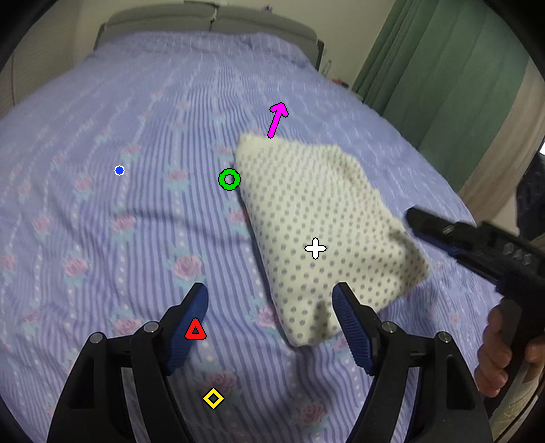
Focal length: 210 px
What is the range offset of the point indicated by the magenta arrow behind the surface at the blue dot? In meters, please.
0.204 m
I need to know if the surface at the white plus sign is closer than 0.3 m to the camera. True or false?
true
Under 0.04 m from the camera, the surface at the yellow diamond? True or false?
false
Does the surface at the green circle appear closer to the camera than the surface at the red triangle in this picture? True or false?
false
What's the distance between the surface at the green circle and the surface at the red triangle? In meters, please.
0.146 m
